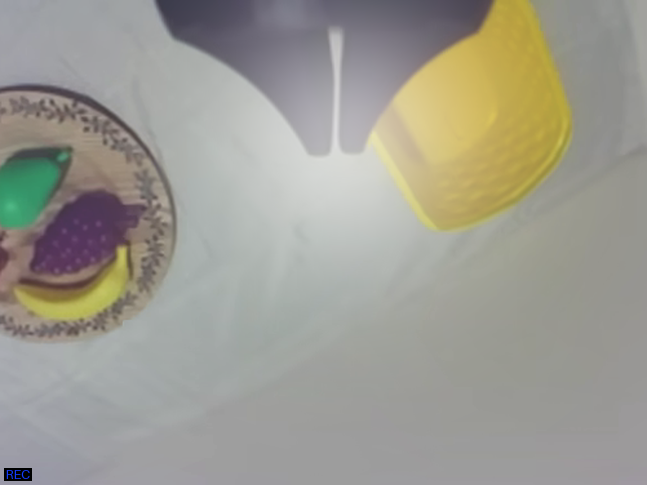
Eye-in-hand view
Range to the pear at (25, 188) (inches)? 16.3 in.
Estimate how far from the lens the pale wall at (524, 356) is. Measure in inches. 22.1 in.
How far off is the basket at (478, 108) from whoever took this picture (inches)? 21.9 in.
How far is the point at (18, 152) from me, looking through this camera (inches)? 17.3 in.
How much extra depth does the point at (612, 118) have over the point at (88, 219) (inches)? 5.8 in.
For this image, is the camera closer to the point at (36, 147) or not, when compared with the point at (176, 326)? Yes.
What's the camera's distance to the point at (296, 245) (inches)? 23.9 in.
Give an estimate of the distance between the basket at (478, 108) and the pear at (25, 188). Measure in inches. 19.7 in.
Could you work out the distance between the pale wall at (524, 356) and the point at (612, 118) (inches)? 14.4 in.
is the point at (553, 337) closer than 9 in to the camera No.
